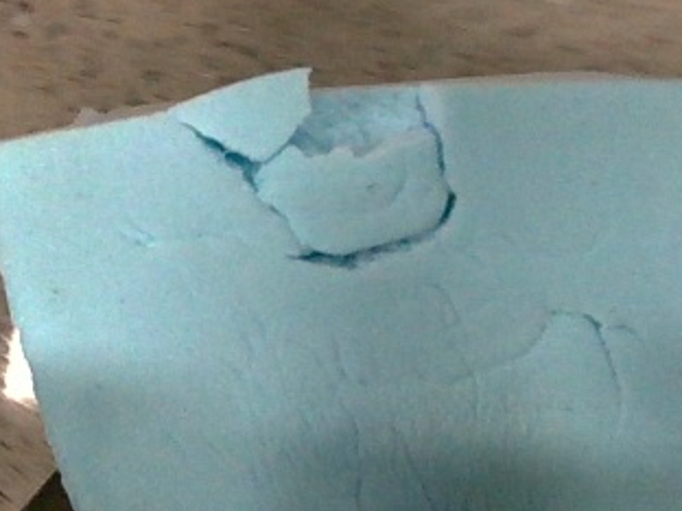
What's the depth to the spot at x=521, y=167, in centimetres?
6.7 cm
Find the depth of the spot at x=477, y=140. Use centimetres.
6.6 cm
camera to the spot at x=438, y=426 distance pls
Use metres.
0.070 m
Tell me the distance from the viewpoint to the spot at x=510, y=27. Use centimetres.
16.9 cm
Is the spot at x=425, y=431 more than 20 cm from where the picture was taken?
No
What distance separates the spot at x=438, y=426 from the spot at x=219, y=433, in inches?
0.7 in
